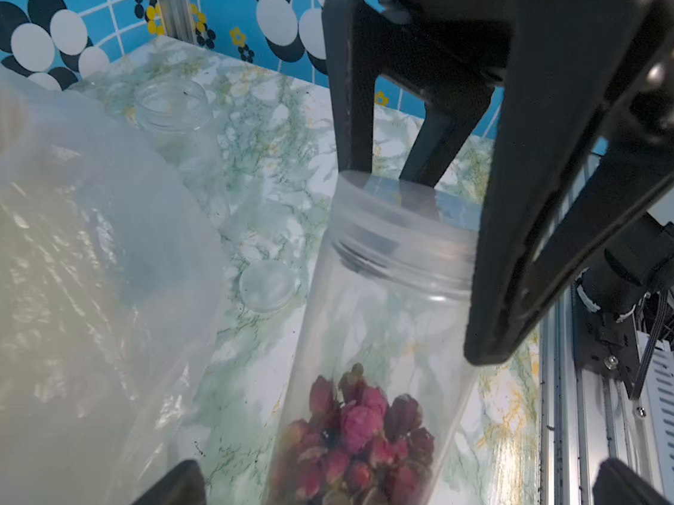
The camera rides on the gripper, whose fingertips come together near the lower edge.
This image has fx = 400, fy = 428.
Question: If the jaws kept going straight ahead, would they pass within 3 centimetres of the tall jar at (376, 350)? (yes/no)
Answer: Yes

Question: Where's the loose lid at (267, 287) relative to the claw, left or right?
Answer: Left

Question: For the dried flower tea at (351, 476), what's the left/right correction for the gripper?
Answer: Left 1.2 centimetres

Question: Along the approach direction, how far is the dried flower tea at (351, 476) past the fingertips?
Answer: Roughly 1.6 centimetres

Question: I'd like the distance from the camera to the loose lid at (267, 287).
Answer: Roughly 43.3 centimetres

Question: How far forward until the jaws are level with the tall jar at (376, 350)?
Answer: Roughly 2.3 centimetres

